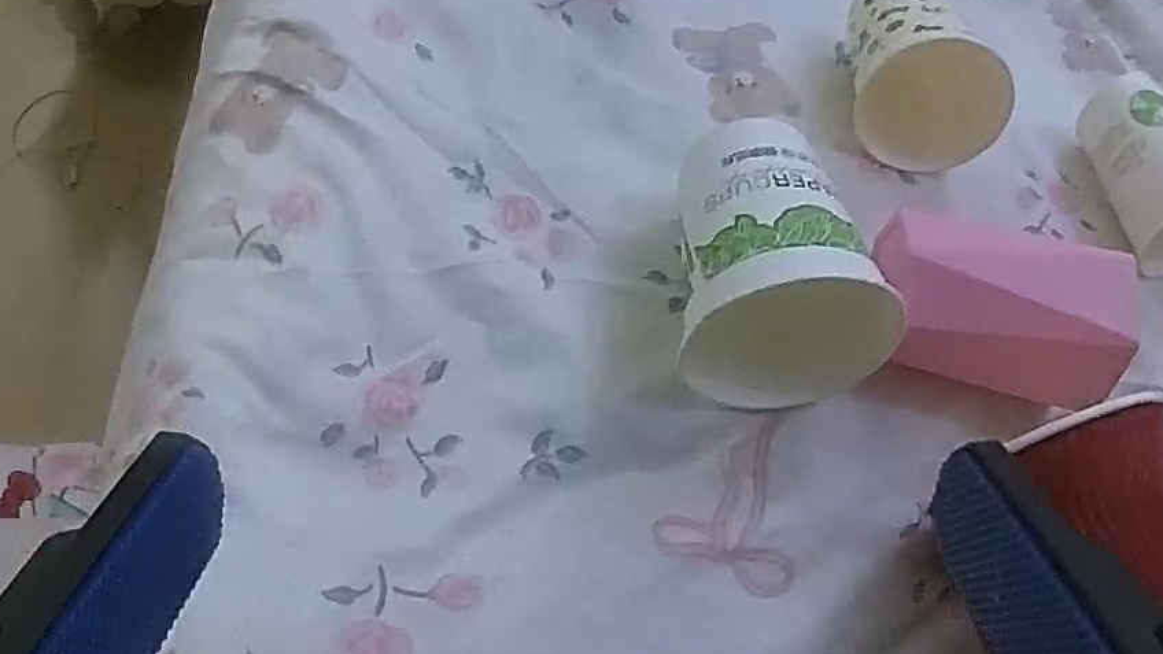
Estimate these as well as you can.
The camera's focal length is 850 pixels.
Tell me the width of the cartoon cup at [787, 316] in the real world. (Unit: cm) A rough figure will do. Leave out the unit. 6
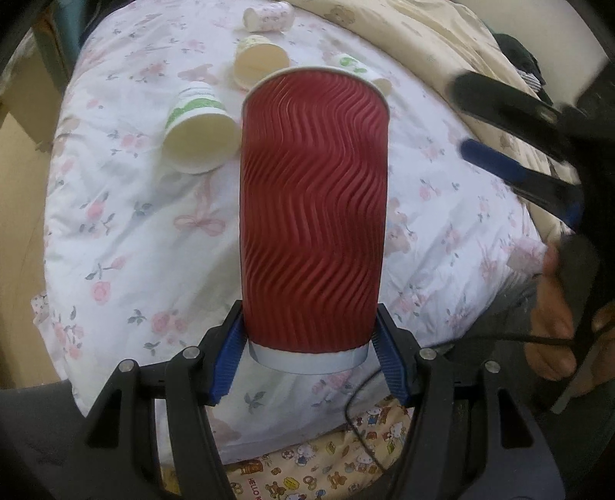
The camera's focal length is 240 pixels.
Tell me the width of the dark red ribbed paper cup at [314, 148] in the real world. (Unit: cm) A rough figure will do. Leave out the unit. 6
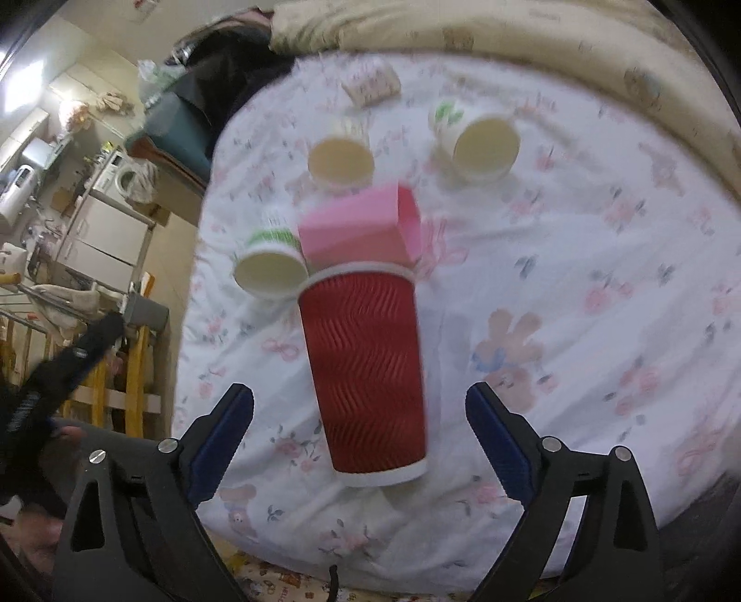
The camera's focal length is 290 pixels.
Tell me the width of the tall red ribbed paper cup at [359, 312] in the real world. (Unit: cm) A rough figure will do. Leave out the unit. 7
